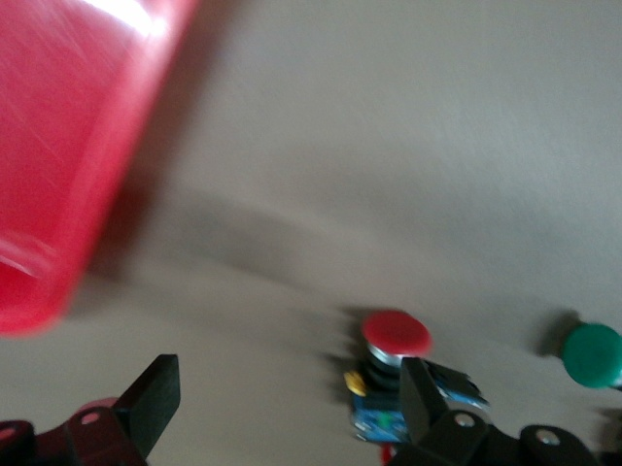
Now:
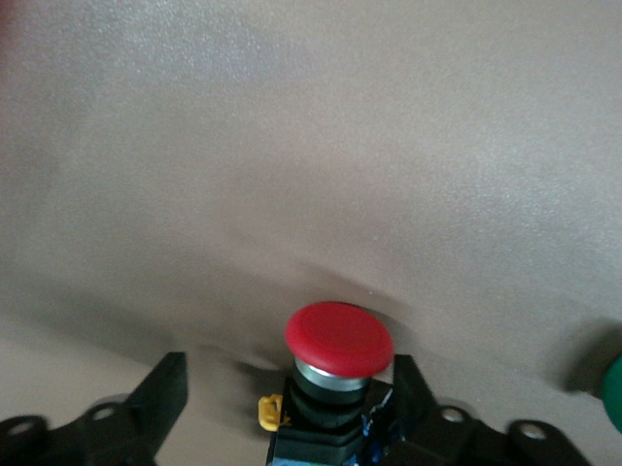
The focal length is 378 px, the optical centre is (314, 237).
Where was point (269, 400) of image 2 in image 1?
[352, 375]
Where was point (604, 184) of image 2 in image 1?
[554, 226]
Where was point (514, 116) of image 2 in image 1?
[496, 190]
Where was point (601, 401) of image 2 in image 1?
[561, 360]
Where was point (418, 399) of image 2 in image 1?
on the gripper
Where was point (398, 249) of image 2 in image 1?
[428, 274]
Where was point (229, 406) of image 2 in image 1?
[318, 381]
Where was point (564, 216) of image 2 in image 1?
[531, 247]
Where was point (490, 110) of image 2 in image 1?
[481, 188]
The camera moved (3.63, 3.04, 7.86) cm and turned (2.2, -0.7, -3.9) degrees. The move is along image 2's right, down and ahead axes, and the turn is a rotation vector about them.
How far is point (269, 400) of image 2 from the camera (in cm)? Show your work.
Match in image 1: (352, 375)
Lens distortion: small
Without the rotation = (352, 375) rotated by (-2.2, 0.7, 3.9) degrees = (347, 394)
Shift in x = 347 - 269 = 78 px
Pixels from centre = 347 - 314 = 33 px
Depth = (focal length * move right - pixels from centre * move ahead) / shift = (378 * 3.63 - 33 * 7.86) / 78 = (1372.14 - 259.38) / 78 = 1112.76 / 78 = 14.3 cm
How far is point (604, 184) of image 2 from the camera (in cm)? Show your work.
Match in image 1: (554, 226)
Lens distortion: small
Without the rotation = (554, 226) rotated by (-2.2, 0.7, 3.9) degrees = (560, 257)
Shift in y = 257 - 184 = 73 px
Pixels from centre = 257 - 237 = 20 px
Depth = (focal length * move down - pixels from centre * move ahead) / shift = (378 * 3.04 - 20 * 7.86) / 73 = (1149.12 - 157.2) / 73 = 991.92 / 73 = 13.6 cm
